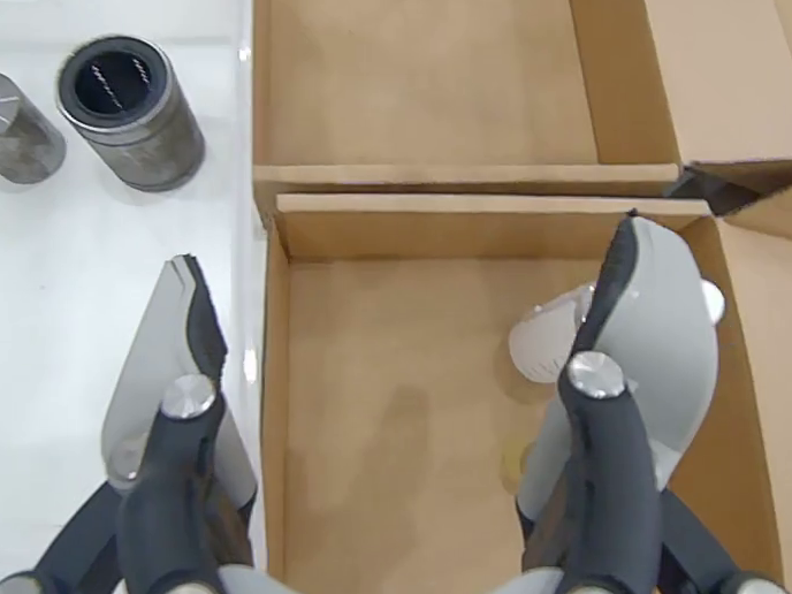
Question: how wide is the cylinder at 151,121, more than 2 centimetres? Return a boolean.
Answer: True

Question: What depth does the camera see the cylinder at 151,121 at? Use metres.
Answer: It's about 0.24 metres away.

